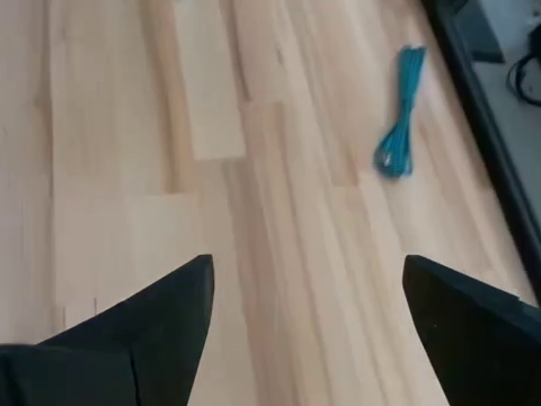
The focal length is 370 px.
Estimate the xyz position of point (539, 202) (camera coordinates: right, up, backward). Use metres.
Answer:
(1.242, 0.003, -1.639)

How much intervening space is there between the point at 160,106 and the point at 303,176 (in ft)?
0.407

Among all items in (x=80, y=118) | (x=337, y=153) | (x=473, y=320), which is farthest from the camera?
(x=337, y=153)

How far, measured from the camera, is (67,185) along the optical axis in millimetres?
243

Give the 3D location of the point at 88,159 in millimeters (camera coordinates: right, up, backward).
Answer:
(-124, 30, -253)

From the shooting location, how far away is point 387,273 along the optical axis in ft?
0.963

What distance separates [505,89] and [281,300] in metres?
2.063

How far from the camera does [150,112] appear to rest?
279 mm

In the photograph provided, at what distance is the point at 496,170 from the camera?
0.361m

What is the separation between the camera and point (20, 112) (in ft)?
0.822

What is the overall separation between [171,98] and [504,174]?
32.2 centimetres

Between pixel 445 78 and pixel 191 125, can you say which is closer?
pixel 191 125

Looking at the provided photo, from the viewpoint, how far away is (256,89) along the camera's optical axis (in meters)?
0.316

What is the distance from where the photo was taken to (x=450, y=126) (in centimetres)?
37.5

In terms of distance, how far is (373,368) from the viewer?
264 mm

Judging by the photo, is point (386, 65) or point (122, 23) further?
point (386, 65)

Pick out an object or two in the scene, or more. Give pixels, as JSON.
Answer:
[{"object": "teal cable", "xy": [405, 116]}]

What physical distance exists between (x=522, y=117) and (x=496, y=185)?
1.809 meters
